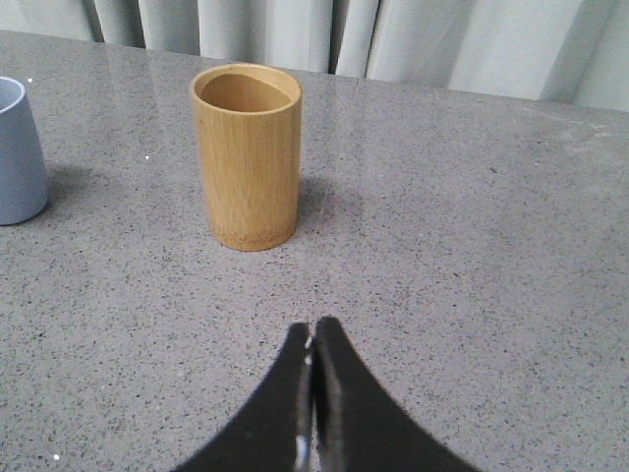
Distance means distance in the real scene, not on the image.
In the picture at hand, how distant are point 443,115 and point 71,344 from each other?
0.482 meters

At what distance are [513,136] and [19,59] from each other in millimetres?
649

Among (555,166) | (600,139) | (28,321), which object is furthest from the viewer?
(600,139)

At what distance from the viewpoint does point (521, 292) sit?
0.390 metres

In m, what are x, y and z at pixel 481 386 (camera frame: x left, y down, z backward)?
(-0.113, 0.108, -0.324)

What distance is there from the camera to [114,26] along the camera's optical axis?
0.710 meters

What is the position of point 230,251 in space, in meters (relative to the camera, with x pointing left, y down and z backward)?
(0.068, 0.022, -0.406)

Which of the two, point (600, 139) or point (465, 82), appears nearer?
point (600, 139)

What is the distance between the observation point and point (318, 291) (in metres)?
0.378

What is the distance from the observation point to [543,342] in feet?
1.162

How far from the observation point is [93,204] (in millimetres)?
442

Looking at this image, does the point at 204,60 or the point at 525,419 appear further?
the point at 204,60

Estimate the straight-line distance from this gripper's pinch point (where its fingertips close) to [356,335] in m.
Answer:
0.240

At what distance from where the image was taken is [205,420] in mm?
296

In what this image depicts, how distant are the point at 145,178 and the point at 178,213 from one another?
0.066 metres

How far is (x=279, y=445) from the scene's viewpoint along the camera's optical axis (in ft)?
0.216

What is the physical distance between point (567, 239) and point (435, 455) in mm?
438

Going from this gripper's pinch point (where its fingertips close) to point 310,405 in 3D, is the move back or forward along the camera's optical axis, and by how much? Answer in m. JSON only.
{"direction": "back", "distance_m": 0.032}

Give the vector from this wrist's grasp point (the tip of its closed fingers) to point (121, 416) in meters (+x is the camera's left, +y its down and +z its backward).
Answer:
(0.118, 0.084, -0.179)

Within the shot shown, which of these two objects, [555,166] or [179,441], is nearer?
[179,441]

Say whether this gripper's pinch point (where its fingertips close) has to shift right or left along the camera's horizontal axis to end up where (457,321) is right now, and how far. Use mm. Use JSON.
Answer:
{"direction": "right", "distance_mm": 107}

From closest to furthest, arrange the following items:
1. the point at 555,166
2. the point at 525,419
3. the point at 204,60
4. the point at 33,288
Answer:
the point at 525,419, the point at 33,288, the point at 555,166, the point at 204,60

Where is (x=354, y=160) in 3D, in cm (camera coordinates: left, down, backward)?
(-4.6, -6.9, -52.2)

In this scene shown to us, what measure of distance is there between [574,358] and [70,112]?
21.94 inches

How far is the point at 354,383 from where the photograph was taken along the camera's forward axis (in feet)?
0.274

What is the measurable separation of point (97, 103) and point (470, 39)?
0.489 m

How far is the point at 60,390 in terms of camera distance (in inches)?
12.02
